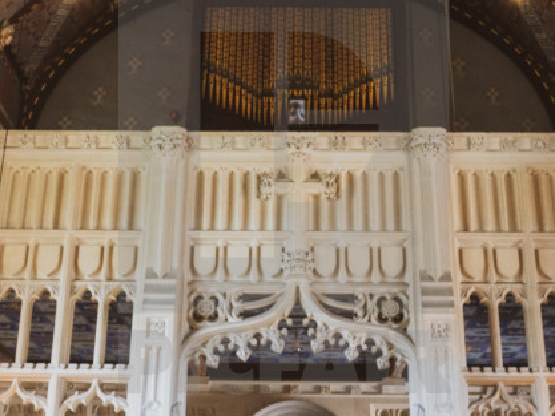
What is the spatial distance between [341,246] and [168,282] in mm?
1830

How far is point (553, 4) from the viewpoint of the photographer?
14180 mm

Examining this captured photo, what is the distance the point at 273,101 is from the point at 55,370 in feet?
18.9

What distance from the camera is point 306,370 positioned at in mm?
15202

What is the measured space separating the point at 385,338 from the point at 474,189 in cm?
189

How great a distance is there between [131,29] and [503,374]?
8725 mm

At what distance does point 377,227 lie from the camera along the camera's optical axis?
10771mm

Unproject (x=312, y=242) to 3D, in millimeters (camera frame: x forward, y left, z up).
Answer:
(10703, -363, -352)

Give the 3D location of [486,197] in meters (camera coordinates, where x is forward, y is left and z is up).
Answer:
(10.87, -2.23, 0.12)

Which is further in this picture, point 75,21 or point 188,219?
point 75,21

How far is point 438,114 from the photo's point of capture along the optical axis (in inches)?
579

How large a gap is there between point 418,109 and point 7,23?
596cm

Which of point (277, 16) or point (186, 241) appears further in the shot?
point (277, 16)

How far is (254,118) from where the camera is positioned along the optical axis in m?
14.6

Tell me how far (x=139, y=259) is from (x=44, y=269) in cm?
101

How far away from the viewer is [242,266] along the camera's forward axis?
10715 mm

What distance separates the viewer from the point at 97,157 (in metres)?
11.1

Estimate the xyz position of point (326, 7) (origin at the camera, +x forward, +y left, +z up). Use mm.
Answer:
(15562, -764, 3116)

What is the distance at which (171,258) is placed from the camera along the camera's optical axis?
34.4 ft

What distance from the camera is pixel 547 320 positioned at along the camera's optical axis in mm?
14433

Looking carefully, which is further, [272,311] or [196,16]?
[196,16]
